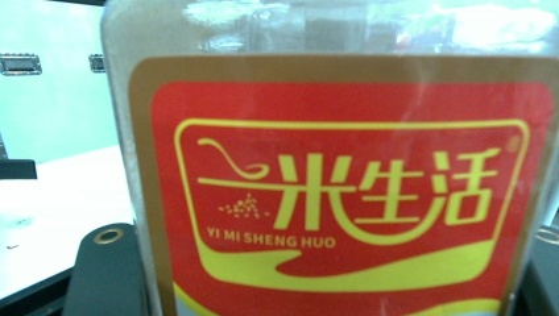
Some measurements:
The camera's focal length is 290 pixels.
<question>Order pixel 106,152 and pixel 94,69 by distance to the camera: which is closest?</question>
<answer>pixel 106,152</answer>
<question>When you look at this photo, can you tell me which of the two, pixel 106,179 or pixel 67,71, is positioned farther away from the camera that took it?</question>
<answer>pixel 67,71</answer>
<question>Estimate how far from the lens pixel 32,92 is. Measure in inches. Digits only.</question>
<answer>58.5</answer>
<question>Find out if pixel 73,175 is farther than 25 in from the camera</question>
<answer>No</answer>
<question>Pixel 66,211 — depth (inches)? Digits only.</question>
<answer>15.4</answer>
